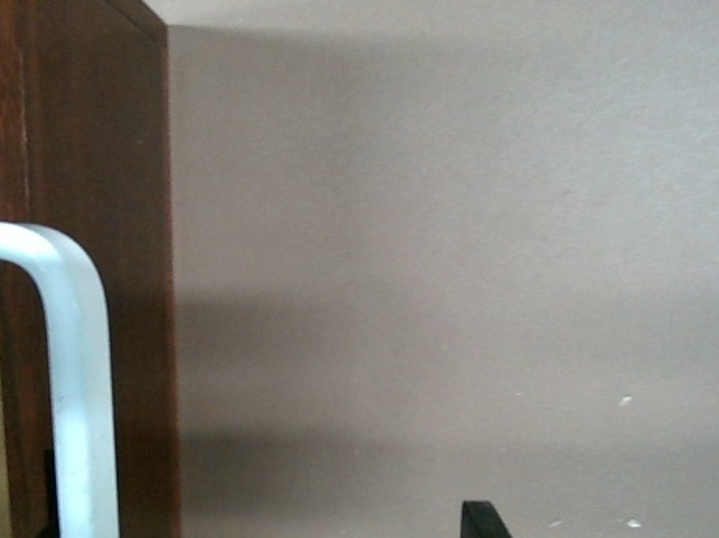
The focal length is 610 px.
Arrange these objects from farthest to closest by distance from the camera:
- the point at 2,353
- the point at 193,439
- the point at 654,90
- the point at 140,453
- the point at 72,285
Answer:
the point at 193,439 > the point at 654,90 > the point at 140,453 > the point at 2,353 > the point at 72,285

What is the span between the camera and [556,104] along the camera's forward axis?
25.8cm

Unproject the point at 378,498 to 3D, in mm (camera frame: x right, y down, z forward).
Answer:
(9, 105, 271)

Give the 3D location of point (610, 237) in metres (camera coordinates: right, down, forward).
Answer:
(0.104, -0.013, 0.259)

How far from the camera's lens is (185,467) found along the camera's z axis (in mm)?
276

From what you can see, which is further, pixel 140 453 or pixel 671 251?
pixel 671 251

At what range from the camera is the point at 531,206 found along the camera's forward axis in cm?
26.0

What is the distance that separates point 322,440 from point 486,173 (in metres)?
0.14

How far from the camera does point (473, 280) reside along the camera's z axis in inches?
10.37

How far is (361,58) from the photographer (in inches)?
10.31

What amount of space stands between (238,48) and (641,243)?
190mm

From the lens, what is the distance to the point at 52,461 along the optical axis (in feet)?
0.52

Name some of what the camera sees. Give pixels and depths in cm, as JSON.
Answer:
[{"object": "handle", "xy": [83, 422], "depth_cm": 11.4}]

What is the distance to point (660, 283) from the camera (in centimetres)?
25.8

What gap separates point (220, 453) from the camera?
0.28 meters

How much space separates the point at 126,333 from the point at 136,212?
0.156 feet

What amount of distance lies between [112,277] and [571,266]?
0.18m

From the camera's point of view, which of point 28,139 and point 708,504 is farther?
point 708,504
